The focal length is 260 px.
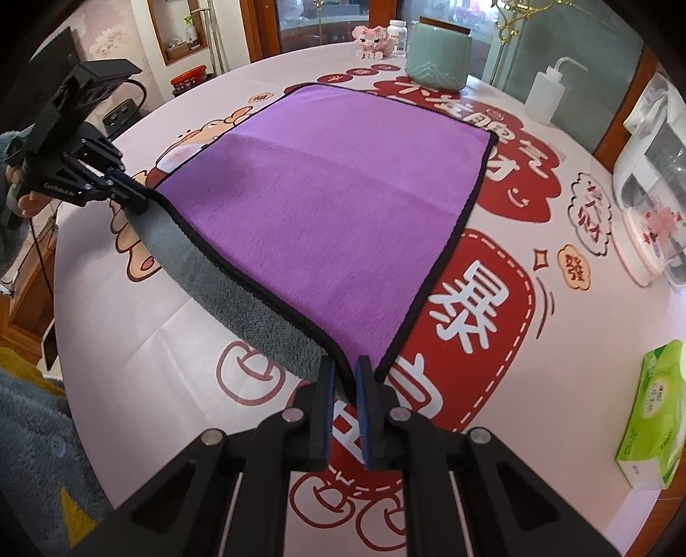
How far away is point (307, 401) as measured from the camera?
3.49 inches

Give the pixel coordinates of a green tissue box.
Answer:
[651, 420]

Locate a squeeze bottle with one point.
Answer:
(542, 89)

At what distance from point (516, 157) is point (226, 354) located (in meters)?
0.378

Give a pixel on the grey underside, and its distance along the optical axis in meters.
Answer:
(240, 295), 0.145 meters

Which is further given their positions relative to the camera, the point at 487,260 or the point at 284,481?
the point at 487,260

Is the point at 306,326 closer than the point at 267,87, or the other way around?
the point at 306,326

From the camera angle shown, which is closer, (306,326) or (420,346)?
(306,326)

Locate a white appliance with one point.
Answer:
(651,171)

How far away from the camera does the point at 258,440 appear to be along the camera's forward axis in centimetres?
6.4

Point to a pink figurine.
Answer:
[370, 38]

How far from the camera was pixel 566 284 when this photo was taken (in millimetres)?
175

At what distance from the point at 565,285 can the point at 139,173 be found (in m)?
0.510

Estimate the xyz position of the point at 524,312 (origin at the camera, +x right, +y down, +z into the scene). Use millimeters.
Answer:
(137, 13, 165)

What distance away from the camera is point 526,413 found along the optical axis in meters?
0.135

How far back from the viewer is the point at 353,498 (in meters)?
0.119

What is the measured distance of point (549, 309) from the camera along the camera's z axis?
0.542 ft

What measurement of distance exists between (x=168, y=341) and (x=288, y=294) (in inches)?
3.88

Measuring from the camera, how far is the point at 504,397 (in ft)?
0.463

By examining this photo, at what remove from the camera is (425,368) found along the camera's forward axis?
15.2 cm

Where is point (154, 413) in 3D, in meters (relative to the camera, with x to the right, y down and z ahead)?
(-0.134, 0.084, 0.136)

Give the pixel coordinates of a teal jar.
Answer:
(437, 51)

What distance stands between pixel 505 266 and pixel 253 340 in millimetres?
192
